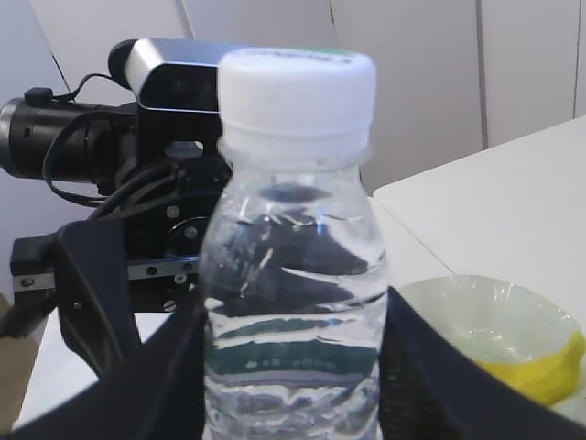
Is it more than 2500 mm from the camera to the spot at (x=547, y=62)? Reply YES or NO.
NO

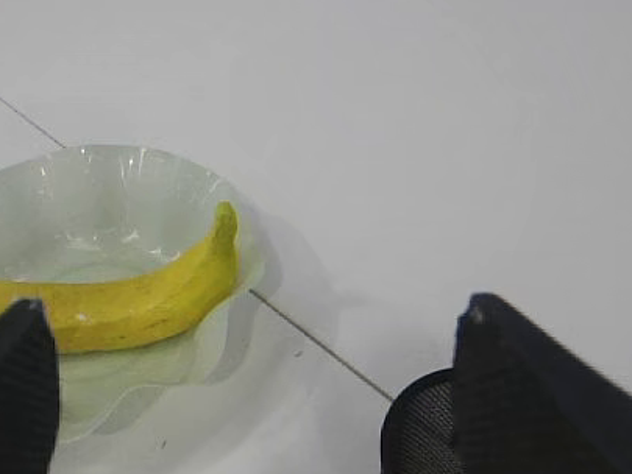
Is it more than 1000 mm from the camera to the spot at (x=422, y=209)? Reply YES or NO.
NO

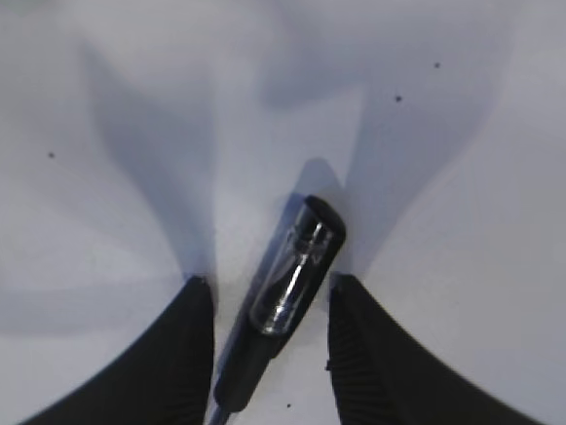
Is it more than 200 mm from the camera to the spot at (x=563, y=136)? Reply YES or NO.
NO

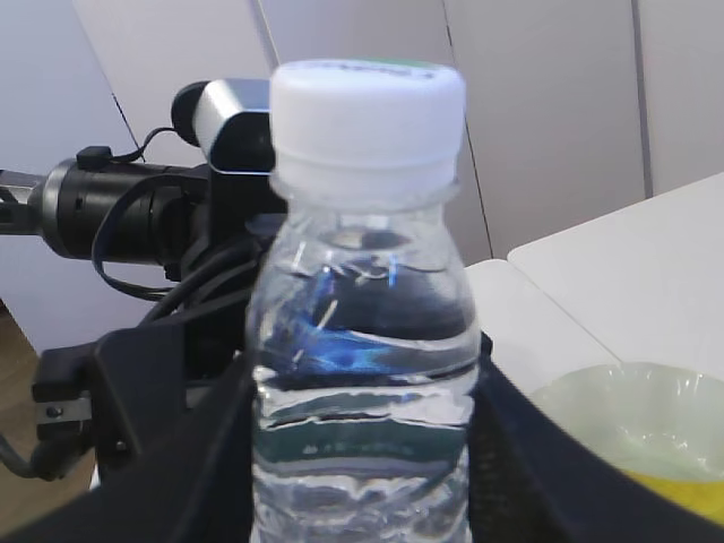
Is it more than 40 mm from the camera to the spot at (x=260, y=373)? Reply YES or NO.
YES

